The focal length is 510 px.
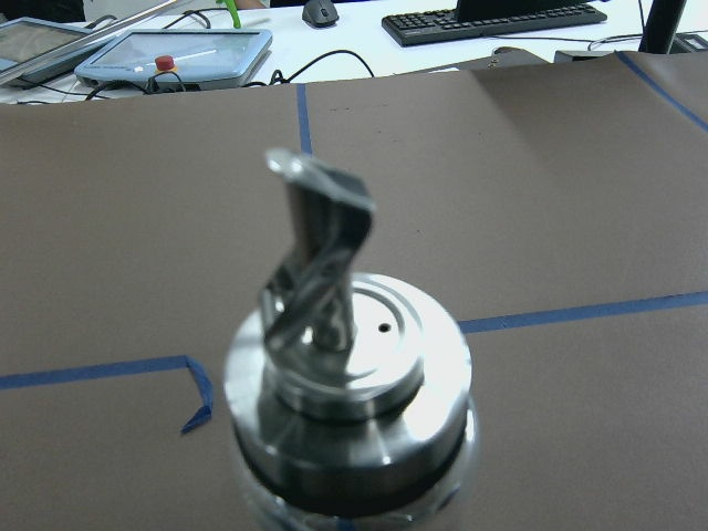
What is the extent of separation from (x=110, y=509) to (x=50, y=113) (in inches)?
19.17

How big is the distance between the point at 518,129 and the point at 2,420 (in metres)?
0.485

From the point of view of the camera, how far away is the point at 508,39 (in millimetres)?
995

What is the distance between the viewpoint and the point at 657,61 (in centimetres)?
63.4

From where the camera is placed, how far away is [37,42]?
0.955 meters

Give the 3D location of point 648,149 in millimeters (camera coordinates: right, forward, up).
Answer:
(277, 483, 108)

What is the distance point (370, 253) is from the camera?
15.06 inches

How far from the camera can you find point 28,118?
0.563 m

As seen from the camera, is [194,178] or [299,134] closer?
[194,178]

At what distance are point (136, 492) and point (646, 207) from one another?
415mm

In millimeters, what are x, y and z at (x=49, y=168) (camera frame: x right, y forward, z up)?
(-291, 485, 90)

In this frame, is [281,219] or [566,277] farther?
[281,219]

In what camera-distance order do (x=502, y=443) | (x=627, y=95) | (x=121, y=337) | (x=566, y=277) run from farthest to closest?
(x=627, y=95) > (x=566, y=277) > (x=121, y=337) > (x=502, y=443)

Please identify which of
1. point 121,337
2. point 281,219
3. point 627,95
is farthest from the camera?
point 627,95

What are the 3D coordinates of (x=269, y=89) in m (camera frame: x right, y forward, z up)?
(-0.102, 0.606, 0.207)

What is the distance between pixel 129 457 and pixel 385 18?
3.301ft

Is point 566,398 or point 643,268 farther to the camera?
point 643,268

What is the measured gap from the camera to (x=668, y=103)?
553mm

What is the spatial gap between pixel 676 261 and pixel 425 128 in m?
0.262

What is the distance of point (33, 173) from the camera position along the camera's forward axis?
47.9 cm

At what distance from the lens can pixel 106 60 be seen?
879mm

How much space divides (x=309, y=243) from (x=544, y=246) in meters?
0.266

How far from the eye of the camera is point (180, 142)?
20.29 inches
